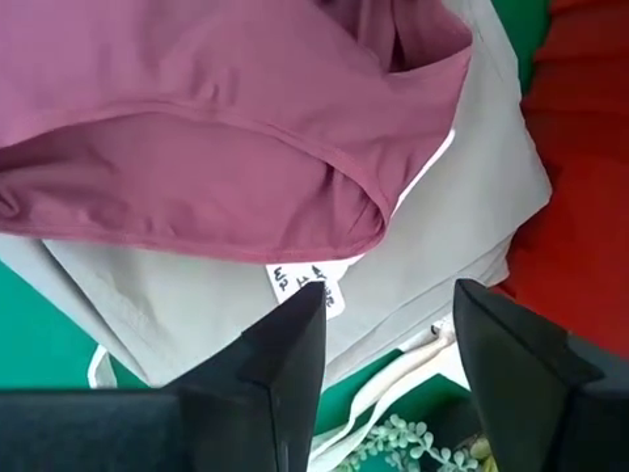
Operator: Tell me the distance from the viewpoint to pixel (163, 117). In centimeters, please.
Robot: Close to 18.8 cm.
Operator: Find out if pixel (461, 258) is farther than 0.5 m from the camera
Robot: nope
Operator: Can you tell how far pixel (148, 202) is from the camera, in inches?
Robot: Depth: 7.7 in.
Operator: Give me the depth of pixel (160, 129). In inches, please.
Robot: Pixel (160, 129) sits about 7.4 in away.
